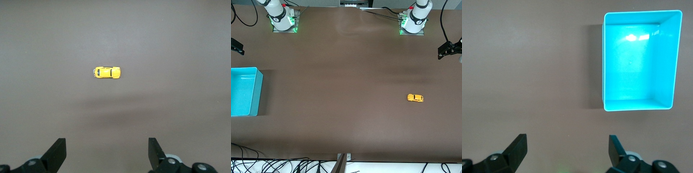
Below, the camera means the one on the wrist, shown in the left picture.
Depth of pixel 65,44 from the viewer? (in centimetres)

Roughly 57.0 centimetres

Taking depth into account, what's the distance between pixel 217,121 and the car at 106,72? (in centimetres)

Roughly 54.2 centimetres

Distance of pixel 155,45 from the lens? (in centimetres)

Roughly 57.2 centimetres

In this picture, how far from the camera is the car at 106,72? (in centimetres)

Roughly 55.6 centimetres

